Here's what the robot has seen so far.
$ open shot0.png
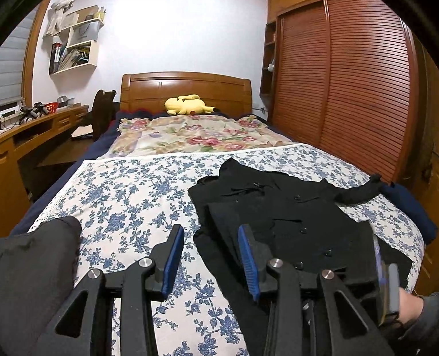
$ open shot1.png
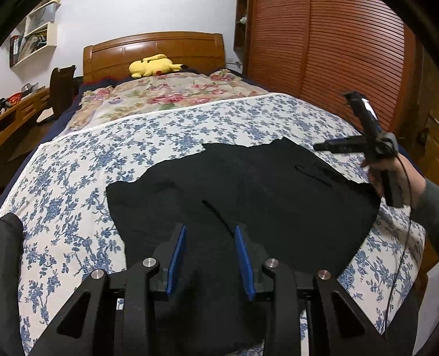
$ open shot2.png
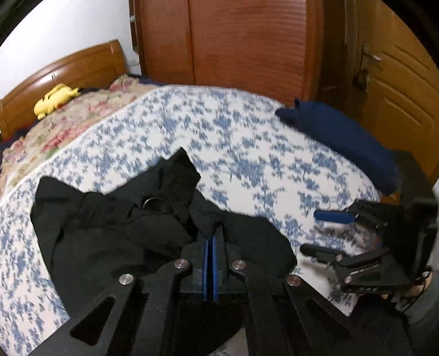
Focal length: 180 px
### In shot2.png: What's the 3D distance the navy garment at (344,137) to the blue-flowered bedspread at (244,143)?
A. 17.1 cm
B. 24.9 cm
B.

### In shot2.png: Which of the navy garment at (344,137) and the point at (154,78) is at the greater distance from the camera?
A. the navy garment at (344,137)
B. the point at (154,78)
B.

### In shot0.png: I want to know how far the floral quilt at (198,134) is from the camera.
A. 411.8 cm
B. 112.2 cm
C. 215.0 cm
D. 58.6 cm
B.

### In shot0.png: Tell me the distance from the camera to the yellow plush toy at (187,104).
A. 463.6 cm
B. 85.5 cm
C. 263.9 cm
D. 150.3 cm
D.

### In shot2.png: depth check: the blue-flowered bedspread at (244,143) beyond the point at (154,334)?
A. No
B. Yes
B.

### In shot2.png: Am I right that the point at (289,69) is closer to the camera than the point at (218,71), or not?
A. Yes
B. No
A.

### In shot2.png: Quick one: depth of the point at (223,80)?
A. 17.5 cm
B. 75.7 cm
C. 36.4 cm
B.

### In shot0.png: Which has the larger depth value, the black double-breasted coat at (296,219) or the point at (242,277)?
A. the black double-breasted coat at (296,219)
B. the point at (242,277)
A.

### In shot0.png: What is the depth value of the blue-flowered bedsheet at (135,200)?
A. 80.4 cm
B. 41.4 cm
B.

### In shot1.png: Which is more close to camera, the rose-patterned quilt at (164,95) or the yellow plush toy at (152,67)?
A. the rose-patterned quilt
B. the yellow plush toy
A.

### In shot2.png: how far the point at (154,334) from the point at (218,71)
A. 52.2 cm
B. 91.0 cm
B.

